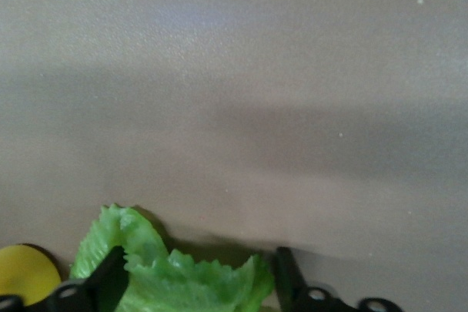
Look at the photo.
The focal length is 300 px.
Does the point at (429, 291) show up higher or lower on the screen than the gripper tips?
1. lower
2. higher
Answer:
1
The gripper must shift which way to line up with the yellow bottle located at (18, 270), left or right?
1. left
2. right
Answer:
1
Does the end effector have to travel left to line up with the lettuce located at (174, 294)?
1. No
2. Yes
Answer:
2
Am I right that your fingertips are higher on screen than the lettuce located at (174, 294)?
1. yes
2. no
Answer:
1
